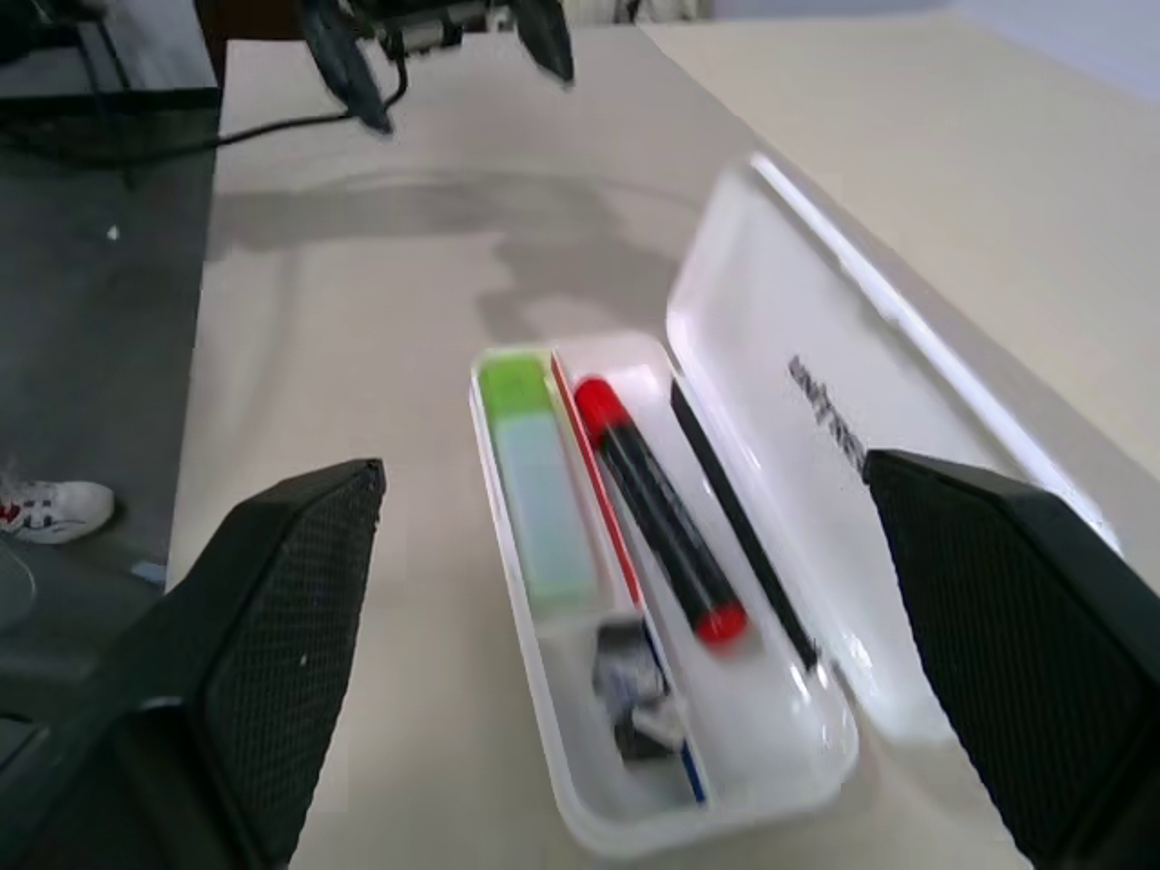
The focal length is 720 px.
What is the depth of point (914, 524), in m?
0.089
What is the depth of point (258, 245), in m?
0.399
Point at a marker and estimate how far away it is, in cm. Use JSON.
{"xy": [711, 606], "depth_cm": 22.6}
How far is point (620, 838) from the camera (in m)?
0.179
